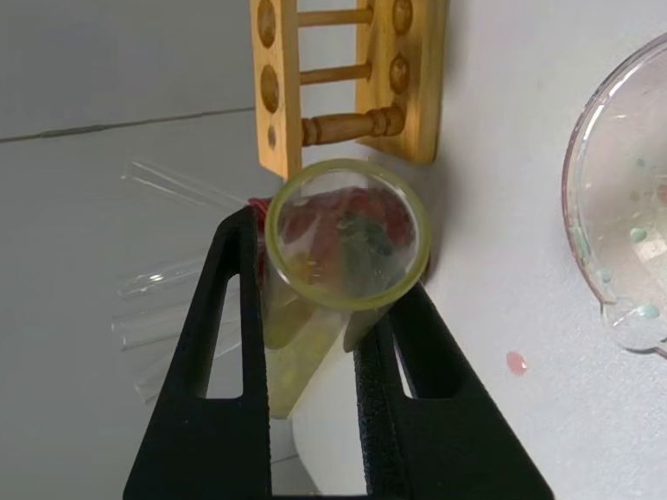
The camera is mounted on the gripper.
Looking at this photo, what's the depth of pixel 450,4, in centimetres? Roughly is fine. About 27 cm.
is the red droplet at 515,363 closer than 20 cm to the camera Nope.
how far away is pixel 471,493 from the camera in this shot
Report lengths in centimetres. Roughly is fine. About 7 cm.
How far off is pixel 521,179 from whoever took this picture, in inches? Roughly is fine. About 10 in.
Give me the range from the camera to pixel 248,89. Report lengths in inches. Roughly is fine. About 18 in.
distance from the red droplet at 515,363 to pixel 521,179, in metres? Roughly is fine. About 0.09 m.
